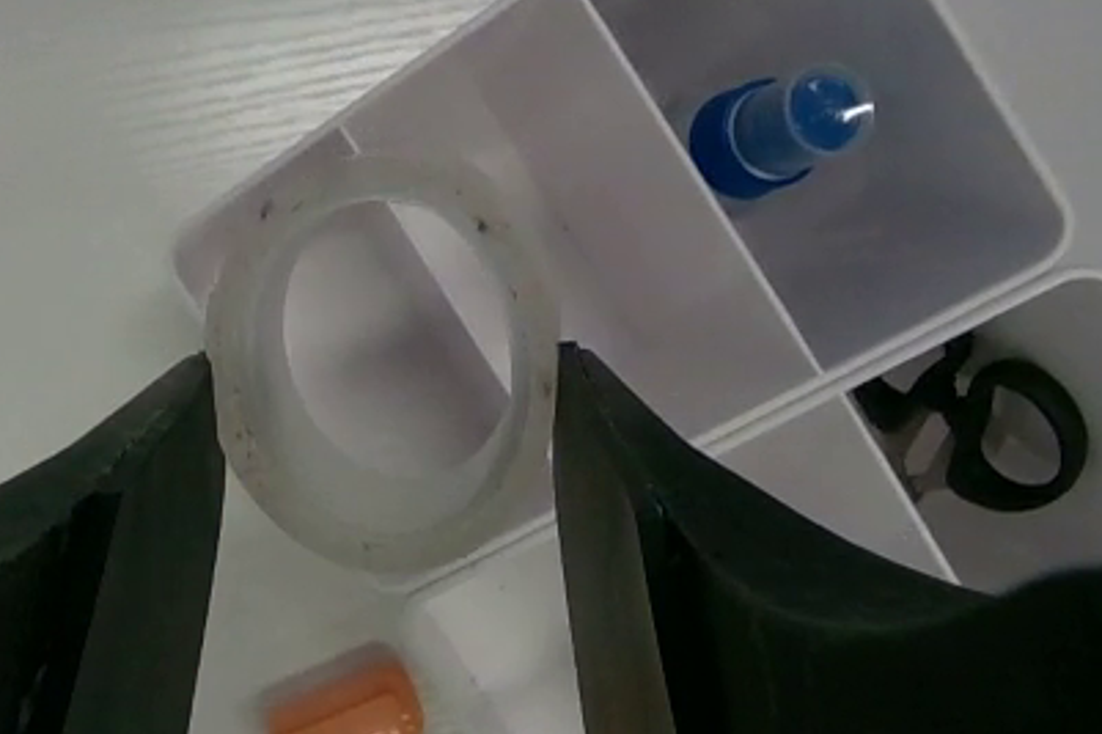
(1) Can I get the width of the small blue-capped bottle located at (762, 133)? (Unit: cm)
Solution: My estimate is 2.0cm.
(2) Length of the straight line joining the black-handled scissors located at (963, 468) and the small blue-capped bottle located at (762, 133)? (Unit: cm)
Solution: It comes to 11.2cm.
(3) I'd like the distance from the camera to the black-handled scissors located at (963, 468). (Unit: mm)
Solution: Around 256mm.
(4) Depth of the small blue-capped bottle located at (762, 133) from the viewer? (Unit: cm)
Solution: Its depth is about 20.2cm.
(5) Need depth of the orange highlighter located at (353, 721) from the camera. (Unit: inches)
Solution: Maybe 11.5in.
